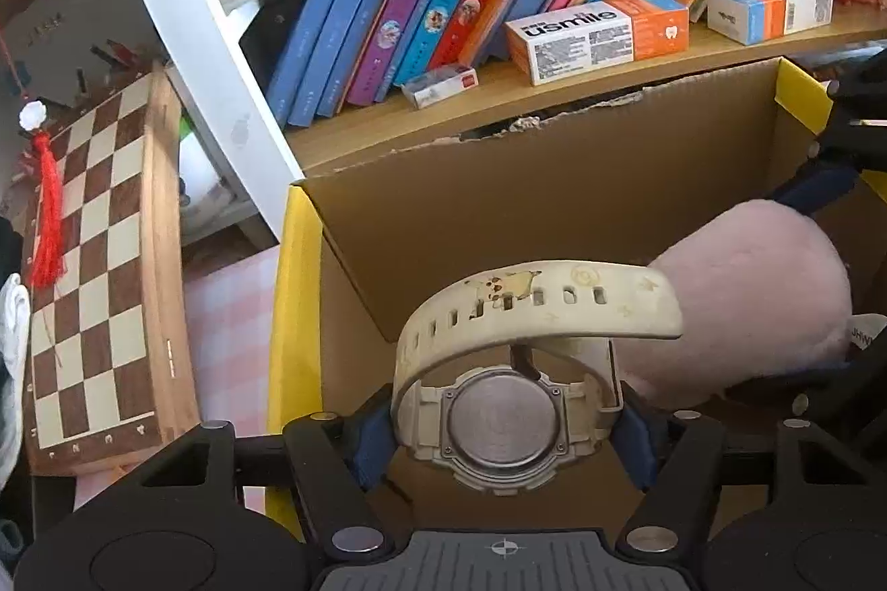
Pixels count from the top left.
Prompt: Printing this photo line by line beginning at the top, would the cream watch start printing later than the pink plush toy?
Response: yes

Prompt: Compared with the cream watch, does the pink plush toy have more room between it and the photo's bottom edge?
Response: yes

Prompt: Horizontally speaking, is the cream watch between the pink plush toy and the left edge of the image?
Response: yes

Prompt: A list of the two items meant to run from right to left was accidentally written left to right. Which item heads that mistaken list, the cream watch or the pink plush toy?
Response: the cream watch

